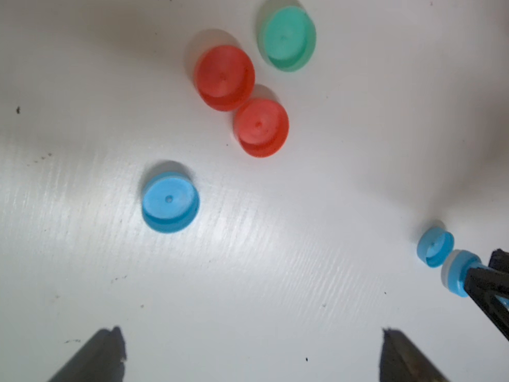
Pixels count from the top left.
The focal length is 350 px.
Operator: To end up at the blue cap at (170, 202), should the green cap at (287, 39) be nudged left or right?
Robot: Left
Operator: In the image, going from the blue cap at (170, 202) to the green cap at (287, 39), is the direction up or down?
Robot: Up
